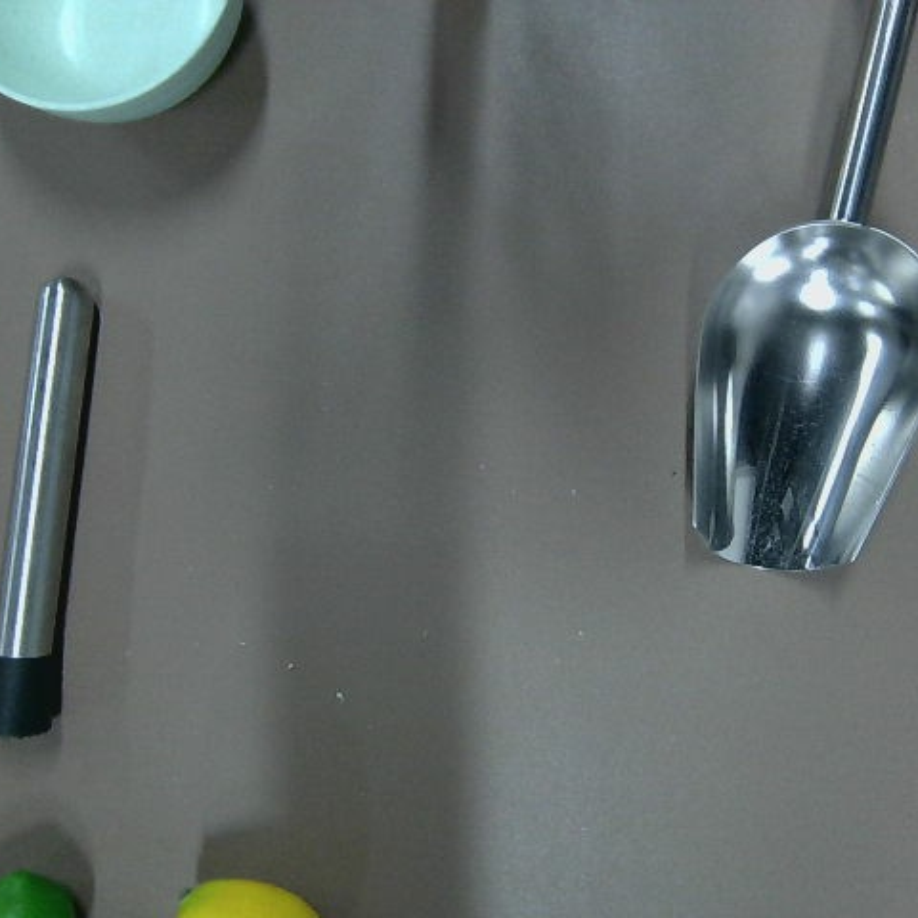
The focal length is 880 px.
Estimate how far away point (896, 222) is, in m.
0.393
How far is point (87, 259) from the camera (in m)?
0.419
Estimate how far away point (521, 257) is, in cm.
40.4
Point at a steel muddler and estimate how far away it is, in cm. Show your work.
Location: (31, 509)
Opposite edges: (14, 737), (83, 287)
Apparent span = sqrt((83 - 14)^2 + (737 - 287)^2) = 455 px
Actual span: about 20.4 cm
Distance = focal length * actual span / apparent span = 880 * 20.4 / 455 = 39.5 cm
